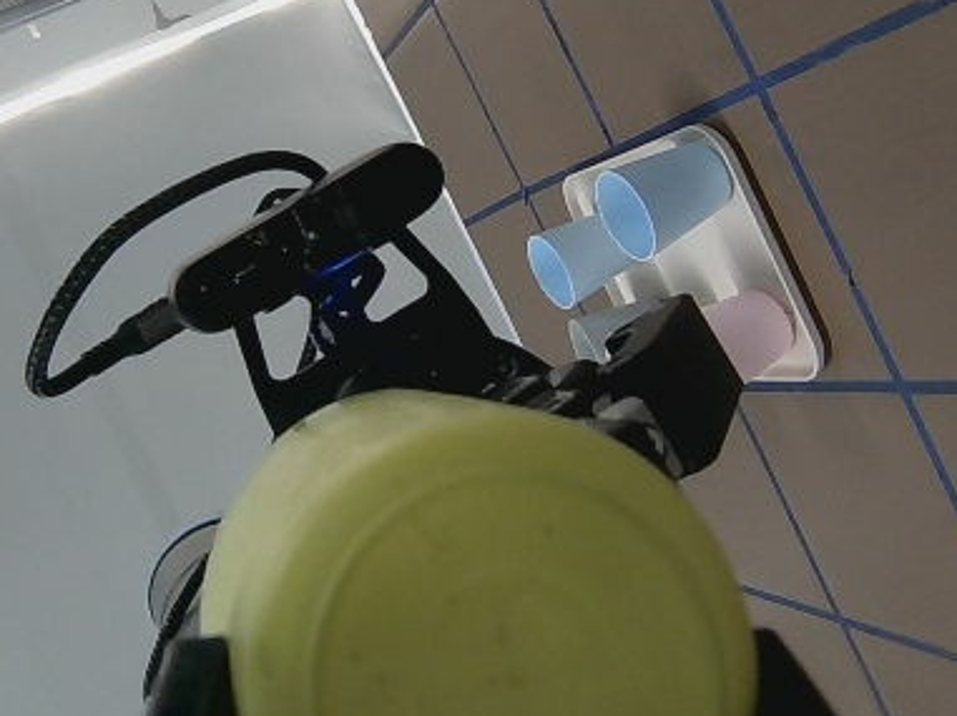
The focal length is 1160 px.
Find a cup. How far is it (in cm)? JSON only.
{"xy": [651, 199], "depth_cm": 88.1}
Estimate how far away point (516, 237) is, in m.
1.385
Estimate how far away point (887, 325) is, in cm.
81.6
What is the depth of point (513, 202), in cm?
134.2
